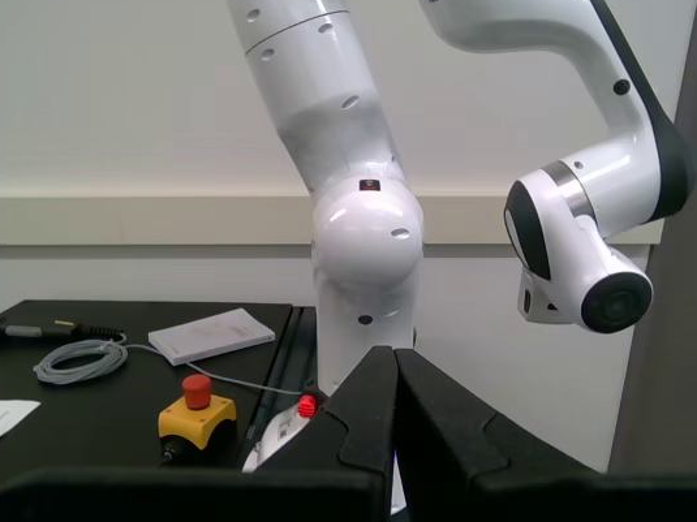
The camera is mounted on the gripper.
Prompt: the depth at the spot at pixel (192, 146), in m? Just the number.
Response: 0.713

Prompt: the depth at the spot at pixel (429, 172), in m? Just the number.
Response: 0.737

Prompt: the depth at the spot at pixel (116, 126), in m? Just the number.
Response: 0.714

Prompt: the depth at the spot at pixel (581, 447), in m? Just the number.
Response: 0.845

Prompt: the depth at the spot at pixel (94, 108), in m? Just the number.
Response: 0.711

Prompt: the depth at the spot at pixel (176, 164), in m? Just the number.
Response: 0.720

